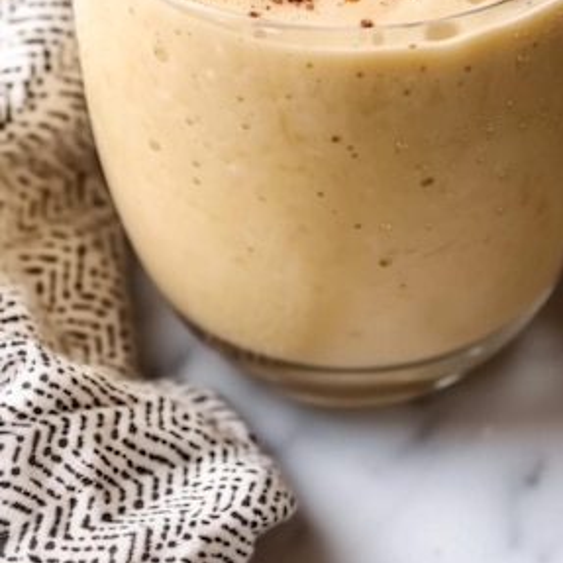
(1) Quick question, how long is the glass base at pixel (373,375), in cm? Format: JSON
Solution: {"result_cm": 5.4}
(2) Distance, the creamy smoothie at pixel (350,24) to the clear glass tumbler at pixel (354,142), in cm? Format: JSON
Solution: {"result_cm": 2.0}
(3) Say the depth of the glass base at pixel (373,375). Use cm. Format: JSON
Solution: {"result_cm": 48.3}
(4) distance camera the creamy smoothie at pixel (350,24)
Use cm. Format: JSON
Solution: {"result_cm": 42.5}
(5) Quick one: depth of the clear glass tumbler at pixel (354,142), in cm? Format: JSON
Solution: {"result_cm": 43.4}
